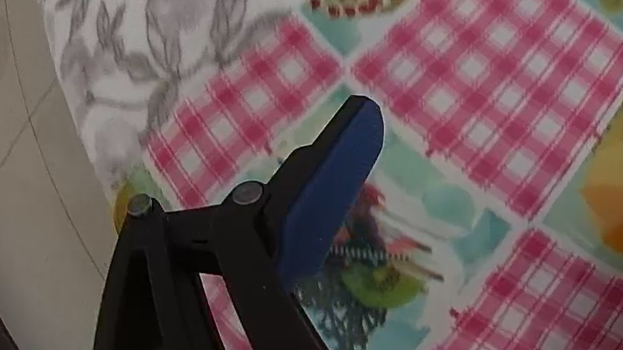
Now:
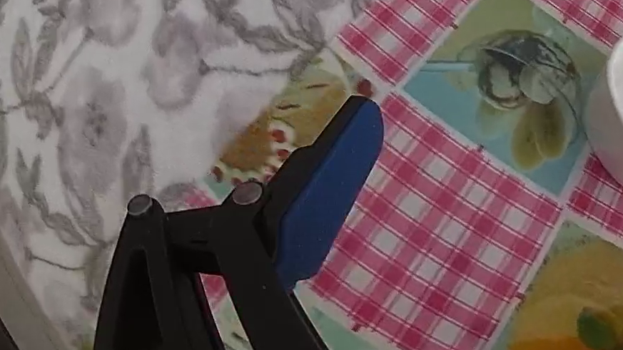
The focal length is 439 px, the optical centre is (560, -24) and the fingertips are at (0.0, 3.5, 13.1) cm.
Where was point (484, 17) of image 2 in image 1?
out of view
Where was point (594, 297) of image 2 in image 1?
out of view
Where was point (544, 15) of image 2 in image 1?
out of view
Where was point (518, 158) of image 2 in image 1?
[604, 4]
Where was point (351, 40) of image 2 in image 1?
out of view
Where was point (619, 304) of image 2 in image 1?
out of view
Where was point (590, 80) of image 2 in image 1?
out of view
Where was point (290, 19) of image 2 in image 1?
out of view
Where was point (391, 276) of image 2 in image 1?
[472, 102]
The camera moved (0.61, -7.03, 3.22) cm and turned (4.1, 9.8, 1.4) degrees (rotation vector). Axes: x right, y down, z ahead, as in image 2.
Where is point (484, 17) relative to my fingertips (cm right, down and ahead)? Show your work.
Match in image 1: out of view, so can't triangulate
Depth by eye ≈ 29.6 cm
Right of the camera = (x - centre x) · depth / focal length = (484 - 560) · 29.6 / 439 = -5.1 cm
Down from the camera = (y - centre y) · depth / focal length = (17 - (-24)) · 29.6 / 439 = 2.8 cm
Offset = (right, down, depth) - fingertips = (-5.1, 2.8, 29.6) - (0.0, 3.5, 13.1) = (-5.1, -0.7, 16.5) cm
Between the fingers? no
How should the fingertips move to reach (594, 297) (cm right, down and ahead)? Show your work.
Match in image 1: out of view, so can't triangulate
Depth by eye ≈ 20.5 cm
Right of the camera ≈ 2.0 cm
Down from the camera ≈ 18.8 cm
Offset = (right, down, depth) - fingertips = (2.0, 18.8, 20.5) - (0.0, 3.5, 13.1) = (2.0, 15.3, 7.4) cm
Between the fingers? no
